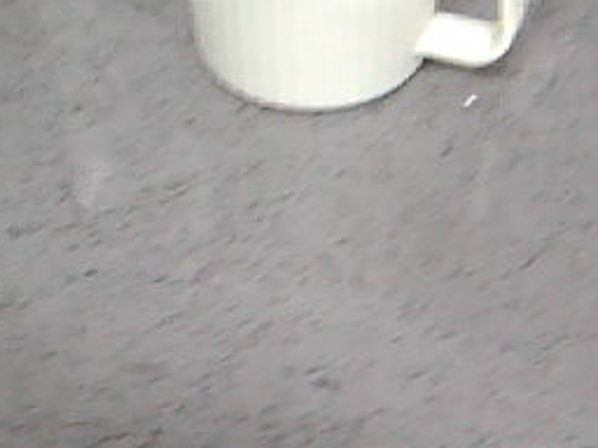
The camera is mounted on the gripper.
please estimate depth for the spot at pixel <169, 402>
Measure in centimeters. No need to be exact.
Around 28 cm.
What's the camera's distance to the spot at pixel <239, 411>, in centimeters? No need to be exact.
28 cm from the camera.
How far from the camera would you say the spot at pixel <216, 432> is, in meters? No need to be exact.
About 0.27 m.
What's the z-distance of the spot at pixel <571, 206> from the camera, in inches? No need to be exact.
Roughly 13 in from the viewpoint.
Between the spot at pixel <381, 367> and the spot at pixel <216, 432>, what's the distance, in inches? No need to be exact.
About 2 in apart.
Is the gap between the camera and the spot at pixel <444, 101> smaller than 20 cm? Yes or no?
no
